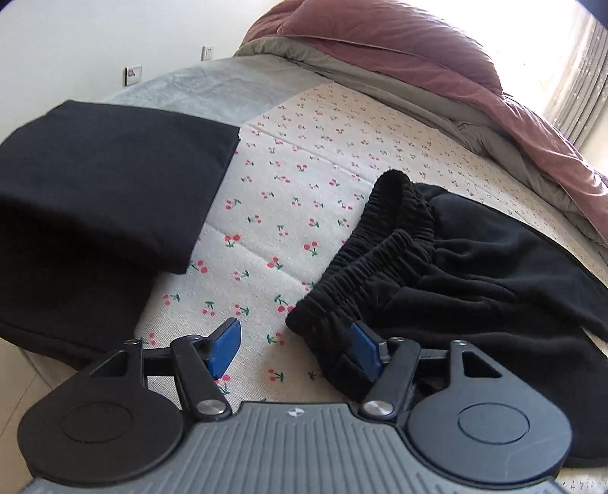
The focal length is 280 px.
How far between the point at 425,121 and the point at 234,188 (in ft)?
1.90

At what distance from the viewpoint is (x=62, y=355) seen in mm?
142

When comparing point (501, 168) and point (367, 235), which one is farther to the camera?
point (501, 168)

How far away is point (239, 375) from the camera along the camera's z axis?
183 mm

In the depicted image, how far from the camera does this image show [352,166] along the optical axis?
14.86 inches

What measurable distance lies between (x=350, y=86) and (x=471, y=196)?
1.504 ft

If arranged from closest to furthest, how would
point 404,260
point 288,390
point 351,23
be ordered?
point 288,390, point 404,260, point 351,23

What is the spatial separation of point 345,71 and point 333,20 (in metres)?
0.17

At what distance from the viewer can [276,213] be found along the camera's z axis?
0.936ft

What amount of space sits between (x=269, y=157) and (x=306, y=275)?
177 mm

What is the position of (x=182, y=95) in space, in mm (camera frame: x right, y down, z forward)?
(-199, -289, 410)

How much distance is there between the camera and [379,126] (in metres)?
0.49

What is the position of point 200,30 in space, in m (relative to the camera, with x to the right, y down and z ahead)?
(-0.477, -1.150, 1.011)

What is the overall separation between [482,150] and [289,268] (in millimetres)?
678

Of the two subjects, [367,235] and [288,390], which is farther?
[367,235]

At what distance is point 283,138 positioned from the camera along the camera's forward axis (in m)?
0.39

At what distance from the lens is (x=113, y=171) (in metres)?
0.21

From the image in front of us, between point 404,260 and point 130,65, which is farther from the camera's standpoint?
point 130,65

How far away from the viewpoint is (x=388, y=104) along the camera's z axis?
64.3cm

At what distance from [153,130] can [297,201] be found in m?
0.19

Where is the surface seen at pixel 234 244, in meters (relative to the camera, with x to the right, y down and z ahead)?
(-0.055, -0.014, 0.252)

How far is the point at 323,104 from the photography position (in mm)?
493

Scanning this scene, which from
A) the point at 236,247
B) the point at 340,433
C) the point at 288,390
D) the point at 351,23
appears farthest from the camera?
the point at 351,23
